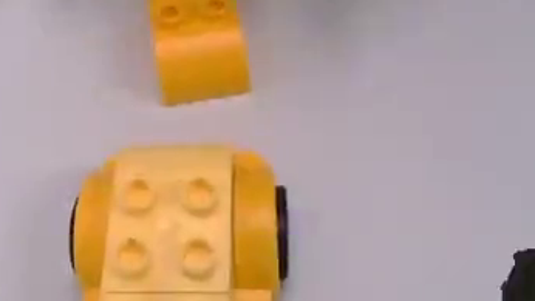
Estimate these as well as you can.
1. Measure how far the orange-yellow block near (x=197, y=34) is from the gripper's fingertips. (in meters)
Around 0.126 m, I'd say.
